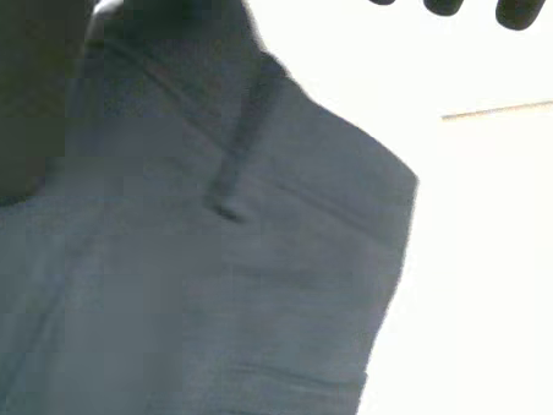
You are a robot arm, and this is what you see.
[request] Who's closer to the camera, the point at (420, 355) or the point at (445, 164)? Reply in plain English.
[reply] The point at (420, 355) is closer to the camera.
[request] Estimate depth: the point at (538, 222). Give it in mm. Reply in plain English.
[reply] It's 732 mm away.
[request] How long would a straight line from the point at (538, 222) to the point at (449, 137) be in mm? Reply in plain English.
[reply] Straight line: 240 mm.
